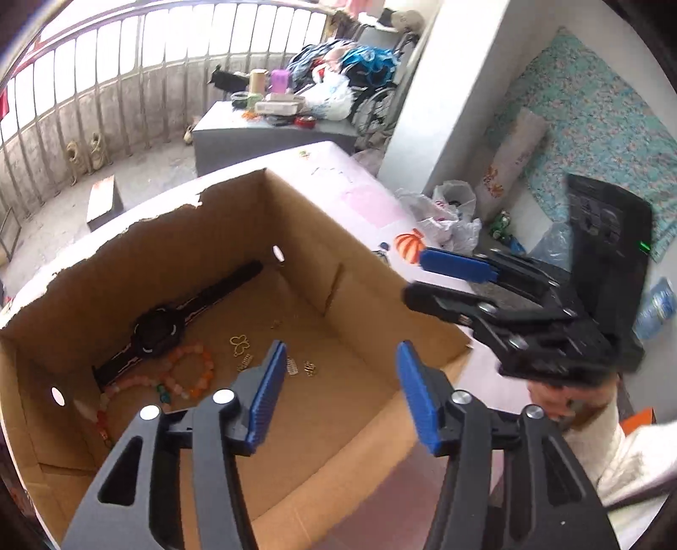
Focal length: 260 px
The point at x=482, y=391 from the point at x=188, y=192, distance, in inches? 19.0 in
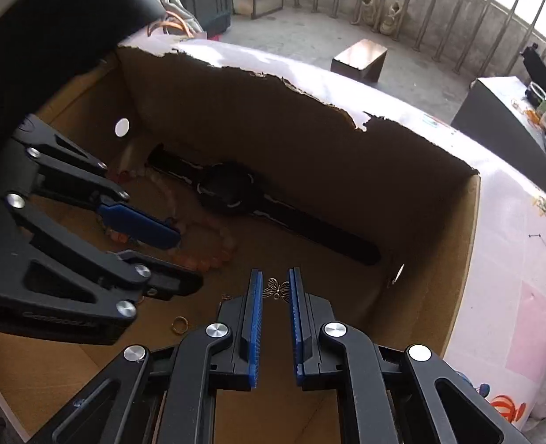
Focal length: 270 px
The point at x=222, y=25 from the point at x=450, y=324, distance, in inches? 62.9 in
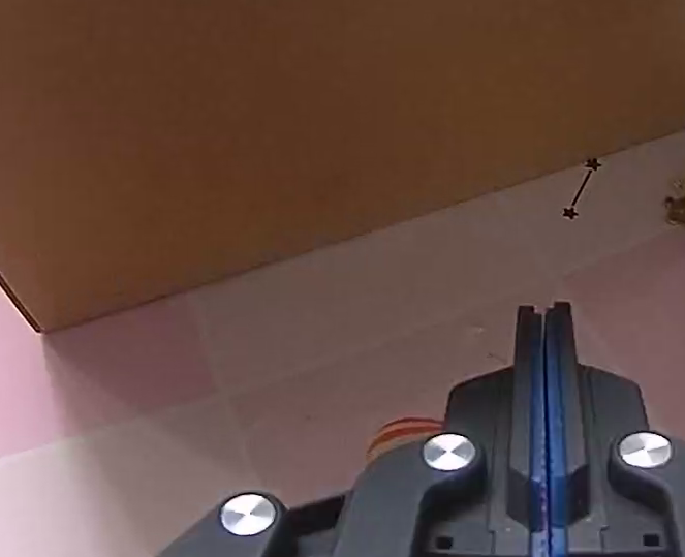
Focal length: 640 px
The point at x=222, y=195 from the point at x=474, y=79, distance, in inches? 2.6 in
